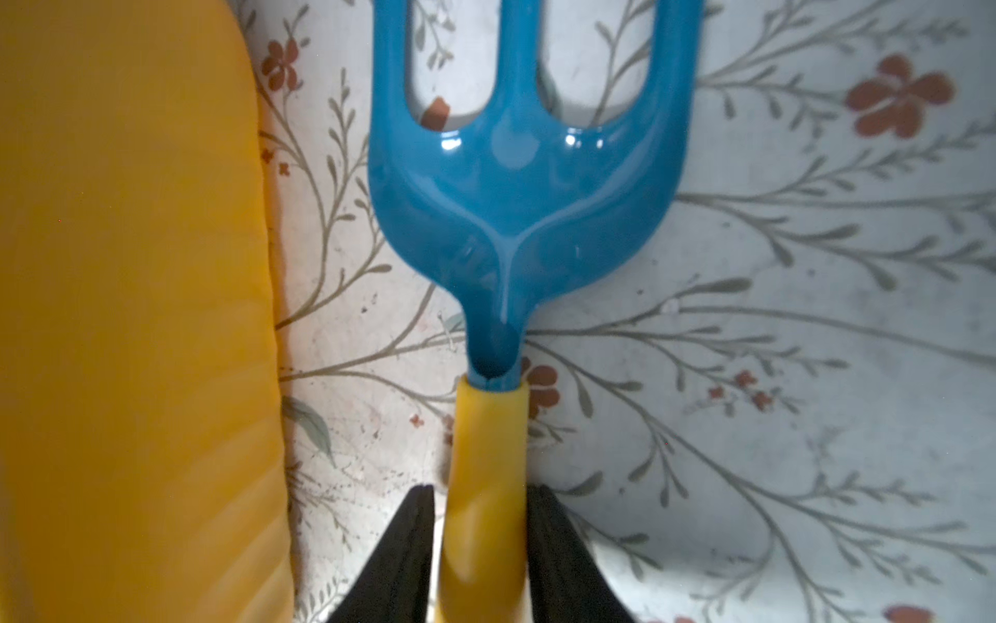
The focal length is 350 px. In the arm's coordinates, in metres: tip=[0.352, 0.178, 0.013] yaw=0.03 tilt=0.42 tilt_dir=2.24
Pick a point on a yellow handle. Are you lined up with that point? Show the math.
Yellow handle: at (482, 561)
Going straight down, the gripper lands at: (486, 506)
Error right in the picture: about 0.003 m
Error up in the picture: about -0.003 m
Picture right, in the arm's axes = (cos(yaw), sin(yaw)) = (cos(0.03), sin(0.03)) = (1.000, 0.030)
Picture up, in the arm's axes = (-sin(yaw), cos(yaw)) = (-0.030, 1.000)
Move = error right * picture right + error up * picture up = 0.003 * (1.000, 0.030) + (-0.003) * (-0.030, 1.000) = (0.003, -0.003) m
Goal = tip + move = (0.352, 0.178) + (0.003, -0.003) = (0.355, 0.175) m
Distance to move = sqrt(0.003^2 + (-0.003)^2) = 0.004 m
Lined up (within 0.02 m)? 0.004 < 0.02, so yes
